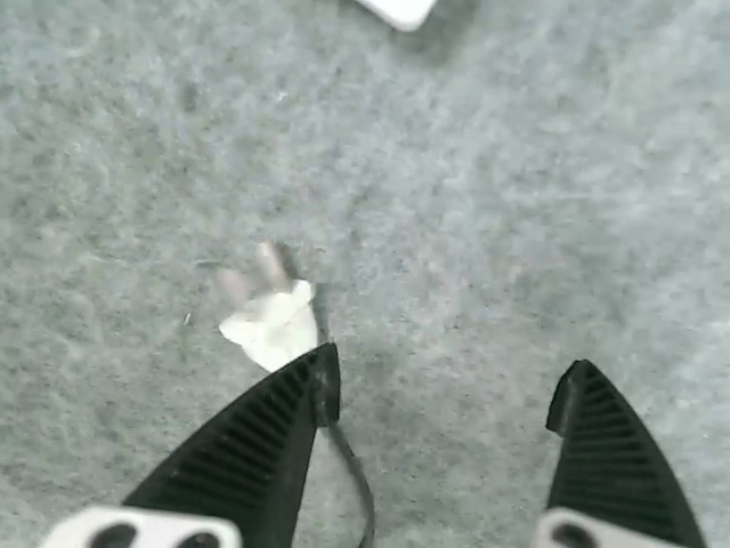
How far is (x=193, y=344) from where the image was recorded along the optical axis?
0.510ft

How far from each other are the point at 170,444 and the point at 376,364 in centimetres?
7.8

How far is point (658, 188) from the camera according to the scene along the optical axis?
0.412 ft

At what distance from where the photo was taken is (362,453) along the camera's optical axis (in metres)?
0.170

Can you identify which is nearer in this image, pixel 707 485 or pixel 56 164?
pixel 56 164

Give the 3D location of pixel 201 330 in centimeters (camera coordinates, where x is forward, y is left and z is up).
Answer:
(15.3, 5.2, -1.7)

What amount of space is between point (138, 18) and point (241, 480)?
0.103 meters

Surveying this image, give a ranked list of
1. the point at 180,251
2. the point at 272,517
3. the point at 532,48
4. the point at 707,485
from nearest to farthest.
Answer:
the point at 272,517
the point at 532,48
the point at 180,251
the point at 707,485

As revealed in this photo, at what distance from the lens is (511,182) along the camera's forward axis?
12.7 cm

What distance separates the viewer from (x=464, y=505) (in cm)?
17.6

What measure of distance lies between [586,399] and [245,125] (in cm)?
10.0

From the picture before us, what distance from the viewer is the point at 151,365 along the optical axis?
0.525 ft

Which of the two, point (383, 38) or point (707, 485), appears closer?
point (383, 38)

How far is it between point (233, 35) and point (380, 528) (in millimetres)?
163

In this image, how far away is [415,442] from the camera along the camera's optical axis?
16.6 cm

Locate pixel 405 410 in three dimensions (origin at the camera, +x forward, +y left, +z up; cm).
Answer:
(16.1, -1.0, -4.3)

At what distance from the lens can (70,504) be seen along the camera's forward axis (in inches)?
7.54
